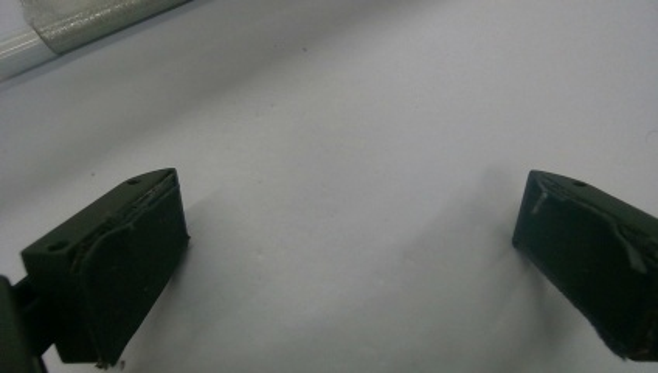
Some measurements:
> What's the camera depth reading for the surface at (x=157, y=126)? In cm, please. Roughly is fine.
11 cm.
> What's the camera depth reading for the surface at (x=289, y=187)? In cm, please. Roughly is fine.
10 cm.
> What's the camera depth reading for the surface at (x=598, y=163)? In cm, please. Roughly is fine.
11 cm.
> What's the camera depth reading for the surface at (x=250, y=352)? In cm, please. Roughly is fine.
9 cm.
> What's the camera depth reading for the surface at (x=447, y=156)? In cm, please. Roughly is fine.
11 cm.
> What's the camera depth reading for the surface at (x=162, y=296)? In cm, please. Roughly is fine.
9 cm.
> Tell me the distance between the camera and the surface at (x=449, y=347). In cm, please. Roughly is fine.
9 cm.
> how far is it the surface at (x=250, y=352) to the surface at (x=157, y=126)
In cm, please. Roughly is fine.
8 cm.
